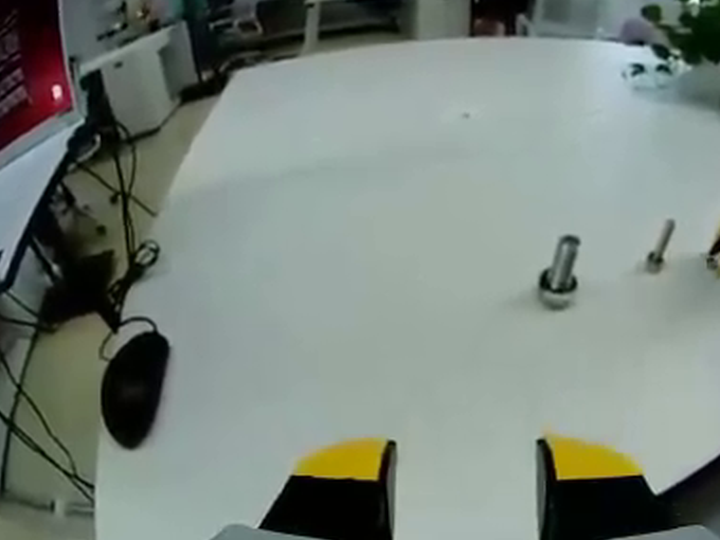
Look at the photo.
For this image, determine the depth of the surface at column 201, row 353.
347mm
The surface at column 232, row 54 — depth?
3925mm
Estimate the camera's range to the surface at column 578, row 0.
1871mm
How far from the camera would you say the surface at column 512, row 201 is?
432mm
